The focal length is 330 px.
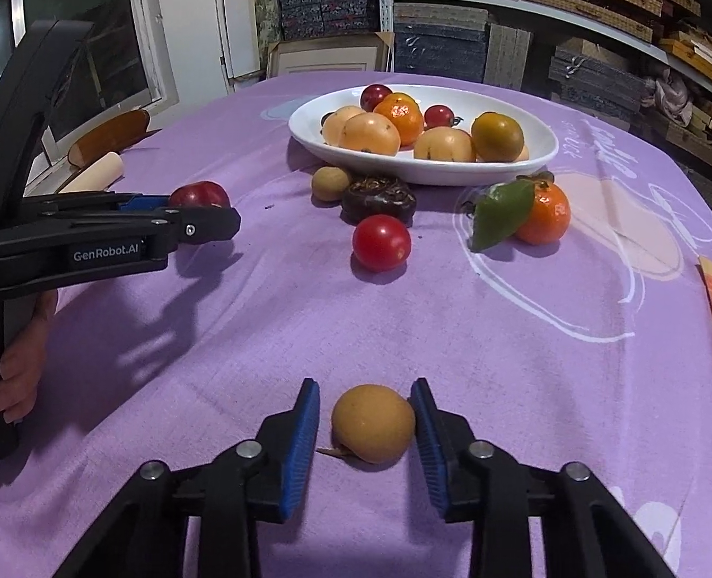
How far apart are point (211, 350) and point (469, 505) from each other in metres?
0.132

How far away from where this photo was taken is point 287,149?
302mm

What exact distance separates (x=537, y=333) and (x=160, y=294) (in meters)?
0.216

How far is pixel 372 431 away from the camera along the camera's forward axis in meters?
0.099

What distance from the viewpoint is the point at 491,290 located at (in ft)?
0.537

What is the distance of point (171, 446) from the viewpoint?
0.371ft

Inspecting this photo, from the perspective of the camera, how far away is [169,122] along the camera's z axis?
3.674 feet

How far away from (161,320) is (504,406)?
0.183m

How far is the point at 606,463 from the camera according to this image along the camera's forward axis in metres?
0.093

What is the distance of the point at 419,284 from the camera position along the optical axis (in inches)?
6.66

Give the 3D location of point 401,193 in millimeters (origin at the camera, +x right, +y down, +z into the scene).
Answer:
(27, -59, 193)

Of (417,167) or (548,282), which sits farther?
(417,167)

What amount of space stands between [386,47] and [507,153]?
1.277m

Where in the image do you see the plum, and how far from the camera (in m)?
[198,195], 0.163 m

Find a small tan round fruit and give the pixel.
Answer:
(372, 429)

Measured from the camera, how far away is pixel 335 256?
0.613 ft

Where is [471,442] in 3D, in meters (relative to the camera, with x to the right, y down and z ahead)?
(0.033, 0.043, 0.081)

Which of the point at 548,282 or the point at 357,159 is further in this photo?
the point at 357,159

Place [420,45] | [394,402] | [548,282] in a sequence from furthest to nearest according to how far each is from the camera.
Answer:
[420,45] > [548,282] > [394,402]
